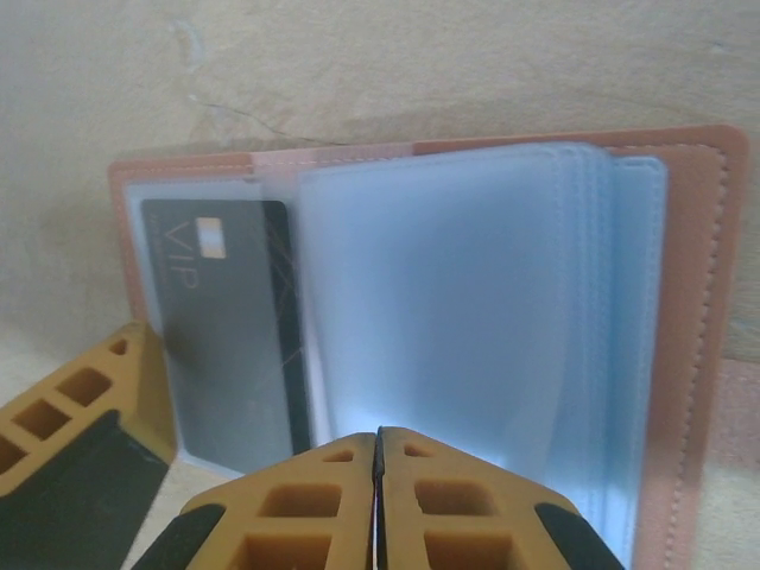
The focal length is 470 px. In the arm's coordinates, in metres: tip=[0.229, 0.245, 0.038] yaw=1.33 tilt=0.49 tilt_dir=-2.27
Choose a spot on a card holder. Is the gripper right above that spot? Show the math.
Card holder: at (691, 298)
Spot straight below the gripper: (417, 405)
Gap right in the picture ≈ 0.051 m
Gap up in the picture ≈ 0.031 m
Picture right, in the arm's axes = (cos(yaw), sin(yaw)) = (cos(1.33), sin(1.33)) = (0.238, 0.971)
Picture up, in the arm's axes = (-sin(yaw), cos(yaw)) = (-0.971, 0.238)
Move = gap right × picture right + gap up × picture up = 0.051 × (0.238, 0.971) + 0.031 × (-0.971, 0.238) = (-0.018, 0.057) m
Target = tip + move = (0.229, 0.245) + (-0.018, 0.057) = (0.211, 0.302) m
Distance to move = √((-0.018)² + 0.057²) = 0.060 m
Lined up (within 0.02 m)? 0.060 ≥ 0.02, so no
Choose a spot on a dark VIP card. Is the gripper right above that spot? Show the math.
Dark VIP card: at (227, 322)
Spot straight below the gripper: (417, 405)
Gap right in the picture ≈ -0.058 m
Gap up in the picture ≈ 0.011 m
Picture right, in the arm's axes = (cos(yaw), sin(yaw)) = (cos(1.33), sin(1.33)) = (0.238, 0.971)
Picture up, in the arm's axes = (-sin(yaw), cos(yaw)) = (-0.971, 0.238)
Move = gap right × picture right + gap up × picture up = -0.058 × (0.238, 0.971) + 0.011 × (-0.971, 0.238) = (-0.024, -0.054) m
Target = tip + move = (0.229, 0.245) + (-0.024, -0.054) = (0.205, 0.191) m
Distance to move = √((-0.024)² + (-0.054)²) = 0.059 m
Lined up (within 0.02 m)? 0.059 ≥ 0.02, so no
